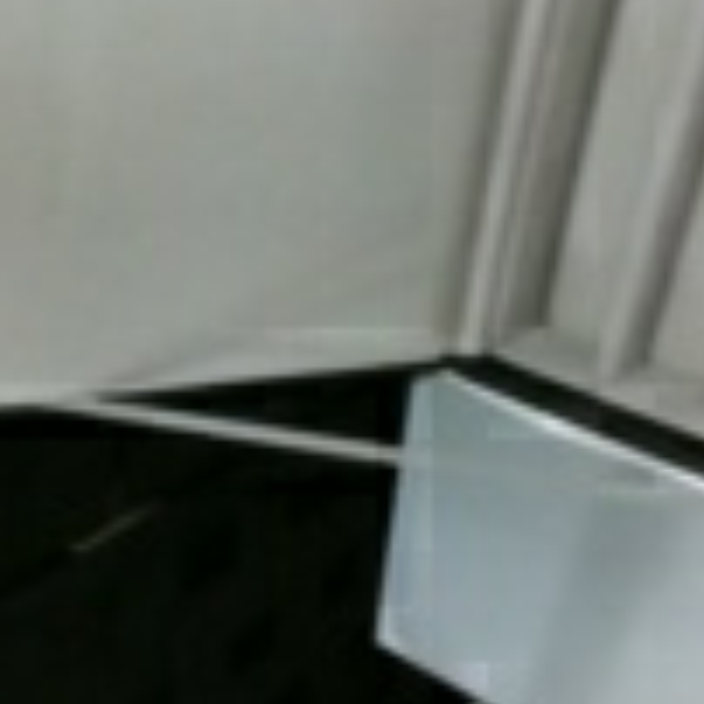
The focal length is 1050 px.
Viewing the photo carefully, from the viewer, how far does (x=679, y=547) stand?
35.8 centimetres

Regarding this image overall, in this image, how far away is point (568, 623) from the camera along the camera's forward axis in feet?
1.25

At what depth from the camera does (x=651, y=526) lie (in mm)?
362

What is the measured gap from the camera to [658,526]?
36.1 cm

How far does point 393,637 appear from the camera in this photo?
423 millimetres

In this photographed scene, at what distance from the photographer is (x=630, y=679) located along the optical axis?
0.37 m
